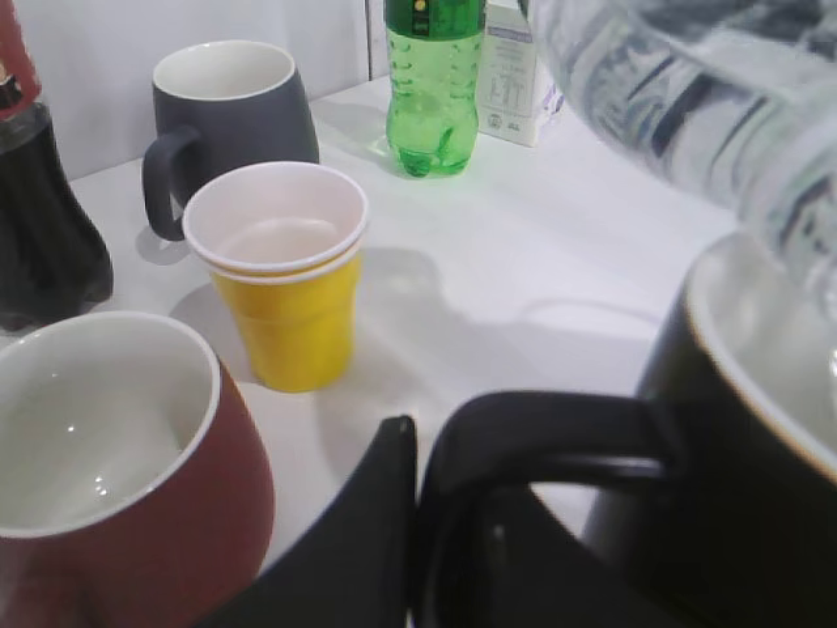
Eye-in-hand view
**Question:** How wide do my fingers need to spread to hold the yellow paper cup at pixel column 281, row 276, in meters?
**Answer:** Roughly 0.058 m.

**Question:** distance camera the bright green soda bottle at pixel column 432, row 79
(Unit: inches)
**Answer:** Around 15.7 in.

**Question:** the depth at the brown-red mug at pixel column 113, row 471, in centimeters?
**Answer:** Depth: 23.9 cm.

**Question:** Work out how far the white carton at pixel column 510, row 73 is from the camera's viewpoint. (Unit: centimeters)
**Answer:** Maybe 44.2 cm.

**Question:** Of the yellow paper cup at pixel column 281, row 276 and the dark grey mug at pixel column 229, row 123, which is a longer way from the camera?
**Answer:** The dark grey mug is further.

